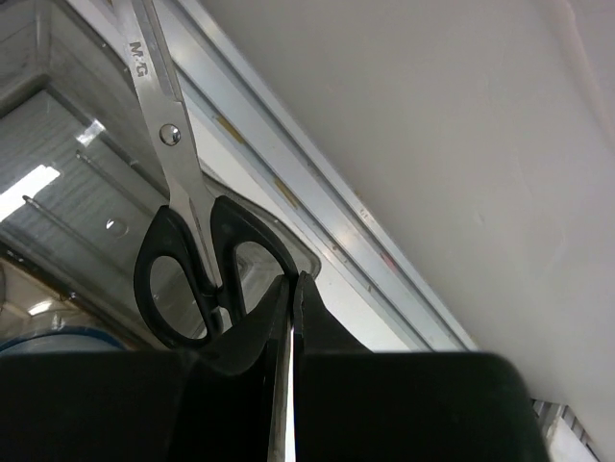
which is nearer, the spot at 551,282 or the spot at 524,371 Answer: spot at 551,282
Camera-to-spot at 49,120 range (mm)? Just the number. Answer: 186
Which is nearer in depth, the spot at 201,271 or the spot at 522,307? Answer: spot at 201,271
Camera-to-spot at 294,246 range (mm)? Just the number. Answer: 193
Give the 3D distance separating the spot at 574,273 and the spot at 294,246. In mm, please. Just the number. Answer: 242
Where along the depth axis is the spot at 574,273, counting from the camera (mm)? Just the number. Answer: 297
Calculate the distance from the spot at 49,120 to the spot at 524,371. In mm, please. Just the number. Answer: 508
